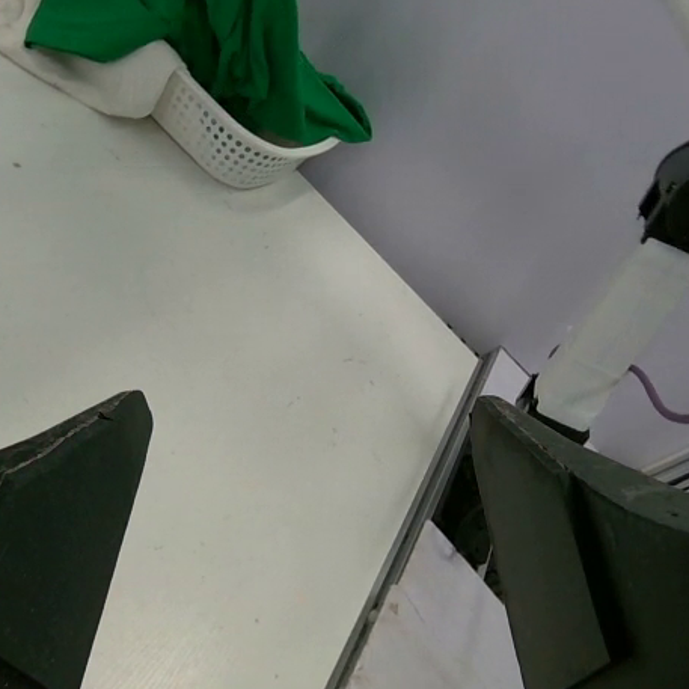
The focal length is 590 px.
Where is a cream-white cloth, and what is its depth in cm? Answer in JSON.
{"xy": [122, 86], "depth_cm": 62.3}
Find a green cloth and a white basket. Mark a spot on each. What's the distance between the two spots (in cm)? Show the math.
Green cloth: at (229, 24), depth ≈ 62.6 cm
White basket: at (226, 150), depth ≈ 65.3 cm
Gap across the image ≈ 12.6 cm
Depth gap = 65.3 - 62.6 = 2.7 cm
Distance = √(gap across the image² + depth gap²) = √(12.6² + 2.7²) = 12.9 cm
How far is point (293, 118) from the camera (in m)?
0.71
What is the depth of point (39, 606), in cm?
9.8
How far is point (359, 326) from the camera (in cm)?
71.0
